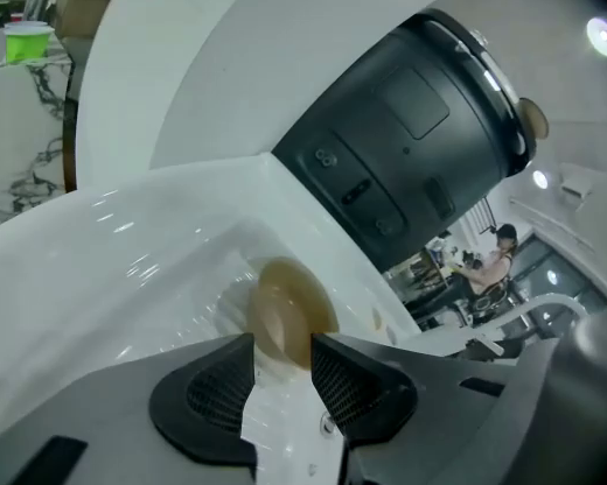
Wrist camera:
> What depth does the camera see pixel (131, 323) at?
Estimated at 7.3 cm.
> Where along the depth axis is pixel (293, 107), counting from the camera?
Maybe 21.7 cm.
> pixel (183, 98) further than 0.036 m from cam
yep
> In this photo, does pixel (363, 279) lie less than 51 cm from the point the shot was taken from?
yep
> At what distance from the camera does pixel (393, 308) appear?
Maybe 32.1 cm.
